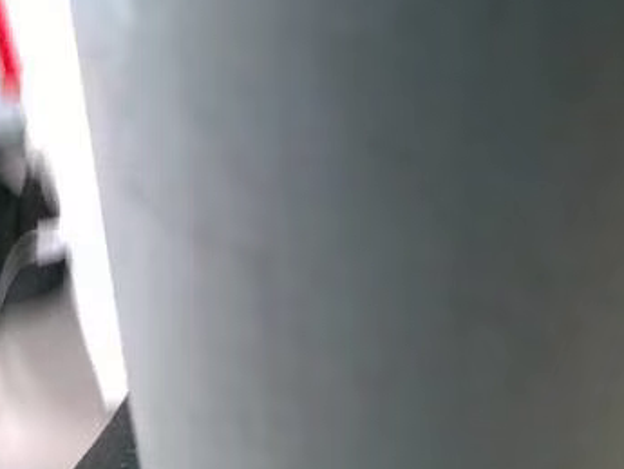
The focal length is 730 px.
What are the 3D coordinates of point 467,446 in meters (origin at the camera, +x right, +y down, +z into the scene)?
(0.010, 0.014, 0.048)

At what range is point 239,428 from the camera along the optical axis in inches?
2.08

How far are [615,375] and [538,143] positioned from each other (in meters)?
0.016

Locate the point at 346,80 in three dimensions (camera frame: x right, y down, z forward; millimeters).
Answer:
(2, -8, 41)

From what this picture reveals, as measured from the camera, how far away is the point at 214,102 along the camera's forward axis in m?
0.044

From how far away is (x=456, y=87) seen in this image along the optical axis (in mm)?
40

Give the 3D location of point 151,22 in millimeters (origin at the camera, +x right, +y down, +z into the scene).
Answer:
(-10, -13, 45)

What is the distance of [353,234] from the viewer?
1.74 inches

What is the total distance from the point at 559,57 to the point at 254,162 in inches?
0.71

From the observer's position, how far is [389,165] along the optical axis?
0.042 meters

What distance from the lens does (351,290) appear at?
0.046 meters

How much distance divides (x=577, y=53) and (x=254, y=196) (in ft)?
0.065

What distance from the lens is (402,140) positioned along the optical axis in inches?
1.63

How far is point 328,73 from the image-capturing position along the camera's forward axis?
0.041 metres

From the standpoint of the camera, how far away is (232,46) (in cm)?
4.2
